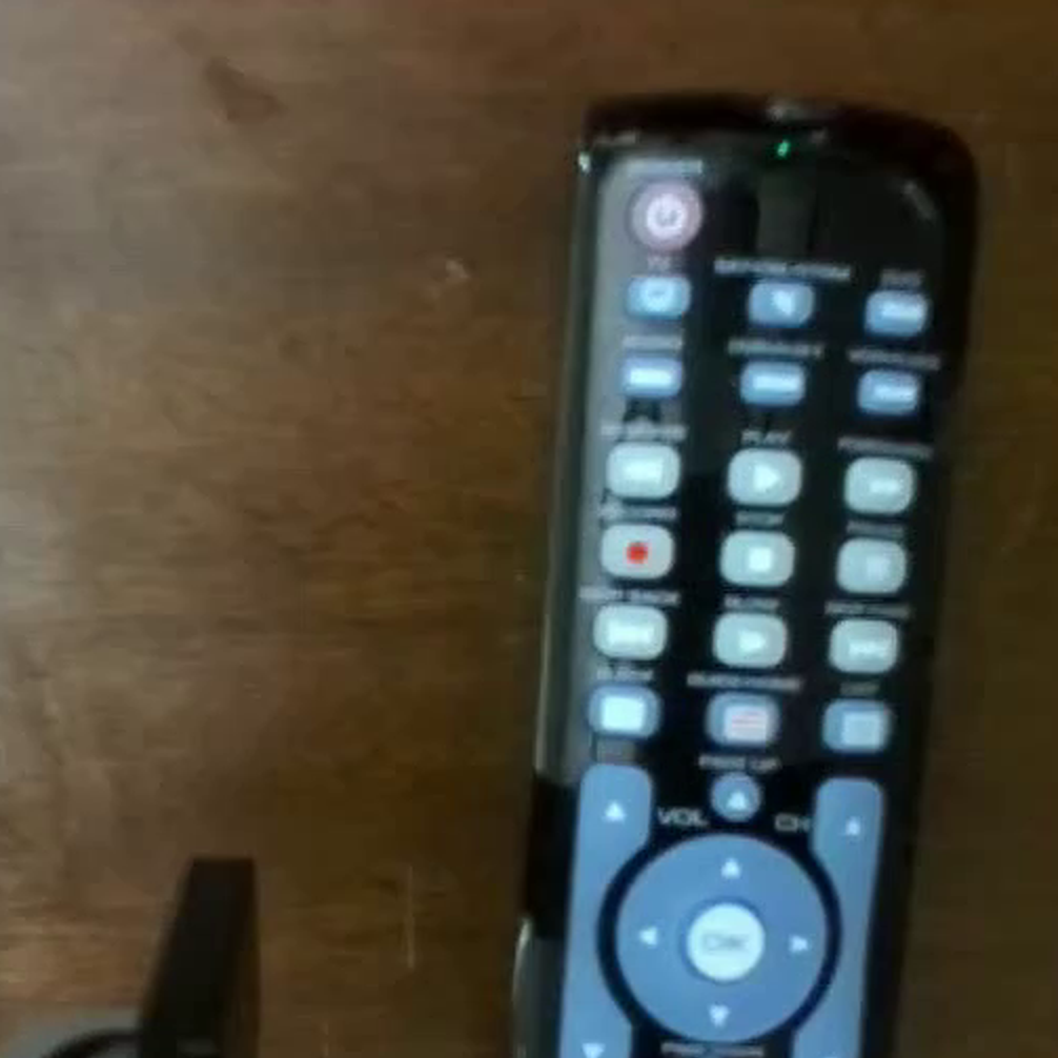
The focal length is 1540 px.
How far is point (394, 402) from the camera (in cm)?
21.6
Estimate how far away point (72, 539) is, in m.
0.217
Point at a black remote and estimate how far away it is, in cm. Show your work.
Pixel: (775, 217)
Edge pixels: (543, 671), (926, 703)
Span in pixels = sqrt((926 - 543)**2 + (703 - 671)**2) = 384 px
True span ~ 4.9 cm
Depth = focal length * true span / span in pixels = 1540 * 4.9 / 384 = 19.7 cm
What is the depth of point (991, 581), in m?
0.219
